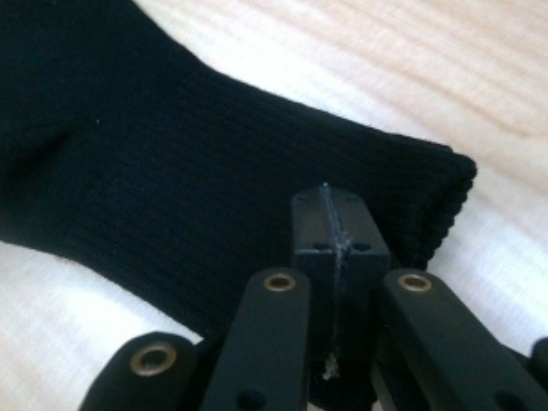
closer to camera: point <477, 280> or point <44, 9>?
Point <477, 280>, I think.
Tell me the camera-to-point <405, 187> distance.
Around 9.5 centimetres.
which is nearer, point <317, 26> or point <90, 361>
Point <90, 361> is closer.
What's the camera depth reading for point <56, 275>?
12.2 centimetres or so.
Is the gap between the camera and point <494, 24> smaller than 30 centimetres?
yes
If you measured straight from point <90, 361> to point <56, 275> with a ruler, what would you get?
Roughly 2.9 centimetres.
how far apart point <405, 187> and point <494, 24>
Straight line: 9.0 centimetres.
